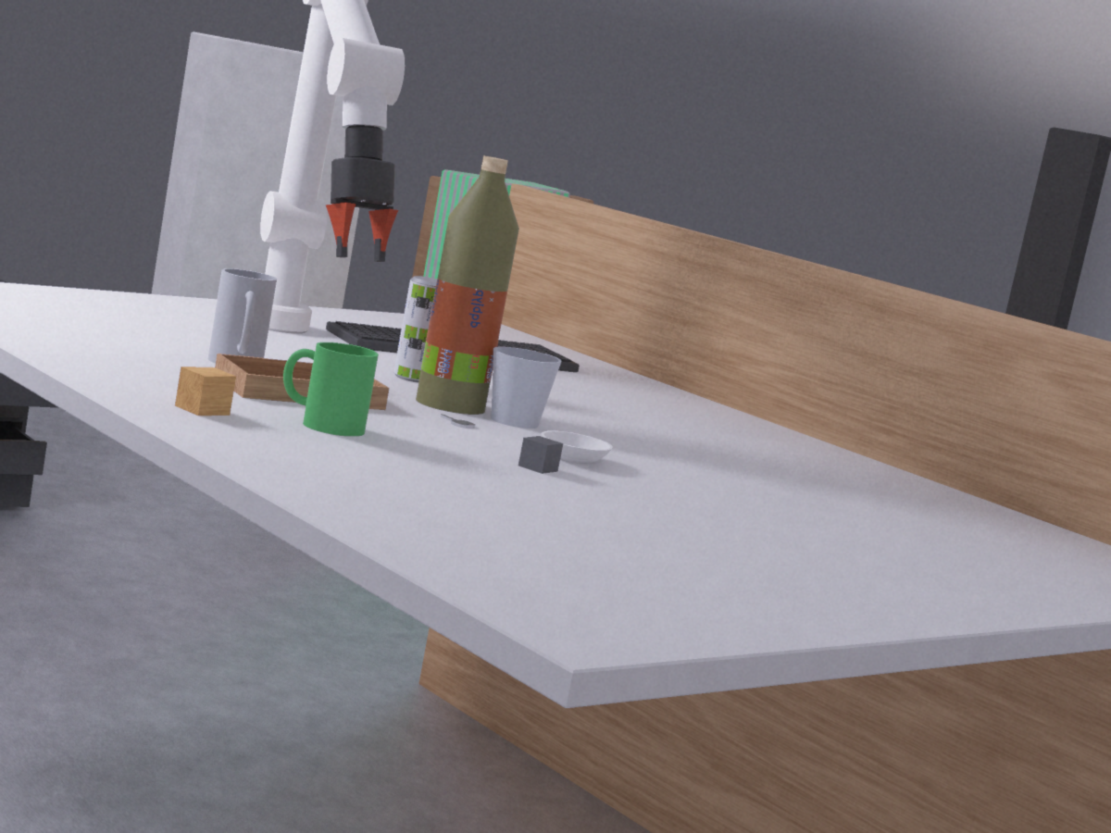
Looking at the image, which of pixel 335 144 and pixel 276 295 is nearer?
pixel 276 295

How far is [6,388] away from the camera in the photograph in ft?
11.65

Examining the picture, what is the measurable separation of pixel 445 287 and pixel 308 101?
461mm

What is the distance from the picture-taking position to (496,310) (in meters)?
2.20

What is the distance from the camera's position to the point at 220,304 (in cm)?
221.5

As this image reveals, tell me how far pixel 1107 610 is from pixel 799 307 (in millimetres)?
832

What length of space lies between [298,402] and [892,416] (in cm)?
85.8

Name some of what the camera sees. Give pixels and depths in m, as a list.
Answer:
- cube (540,454): 1.958 m
- mug (335,387): 1.941 m

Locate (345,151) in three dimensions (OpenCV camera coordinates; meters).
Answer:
(-0.259, -0.327, 2.223)

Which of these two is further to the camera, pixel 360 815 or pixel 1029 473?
pixel 360 815

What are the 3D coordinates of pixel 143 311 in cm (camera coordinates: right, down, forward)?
(-57.2, -14.6, 249.6)

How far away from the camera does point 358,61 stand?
2.19 m

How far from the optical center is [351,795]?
2677mm

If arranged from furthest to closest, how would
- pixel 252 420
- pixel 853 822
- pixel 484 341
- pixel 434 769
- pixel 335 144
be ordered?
1. pixel 335 144
2. pixel 434 769
3. pixel 853 822
4. pixel 484 341
5. pixel 252 420

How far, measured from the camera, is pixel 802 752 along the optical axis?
2.53m

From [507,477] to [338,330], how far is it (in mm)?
756

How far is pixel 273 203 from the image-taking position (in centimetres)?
251.6

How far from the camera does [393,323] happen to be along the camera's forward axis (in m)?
2.83
